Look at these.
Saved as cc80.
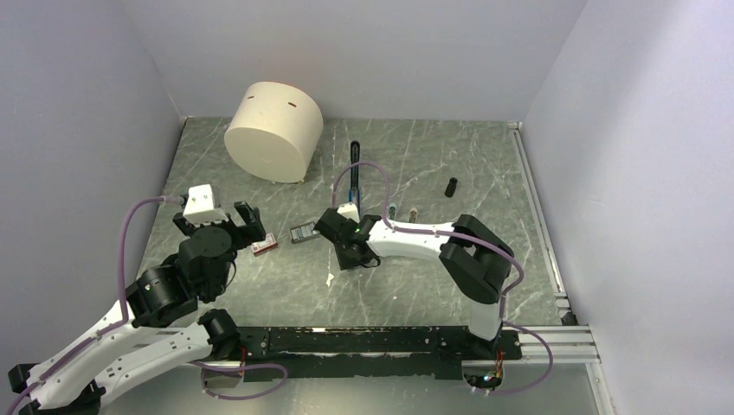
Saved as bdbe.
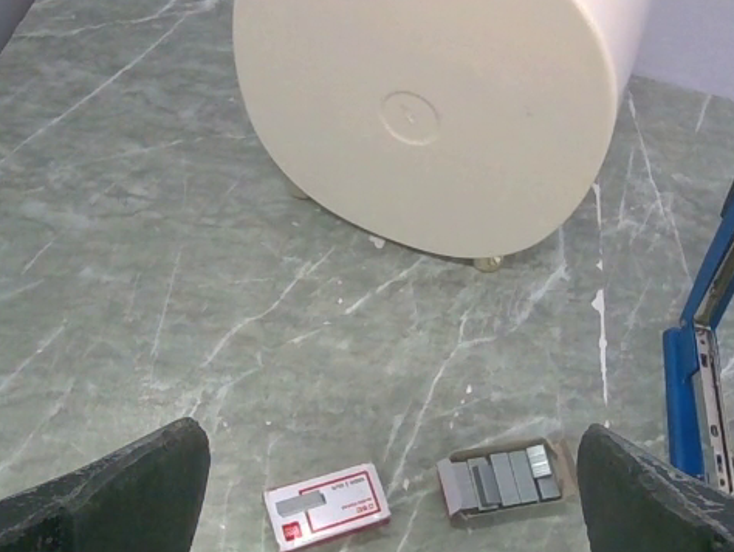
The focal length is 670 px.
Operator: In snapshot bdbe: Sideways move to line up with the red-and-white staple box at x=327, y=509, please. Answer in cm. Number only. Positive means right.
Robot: -4.8
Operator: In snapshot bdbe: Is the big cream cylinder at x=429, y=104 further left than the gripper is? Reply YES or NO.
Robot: NO
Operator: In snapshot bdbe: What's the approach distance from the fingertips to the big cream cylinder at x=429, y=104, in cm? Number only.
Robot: 26.9
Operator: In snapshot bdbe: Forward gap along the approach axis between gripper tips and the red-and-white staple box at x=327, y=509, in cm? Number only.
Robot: 9.7
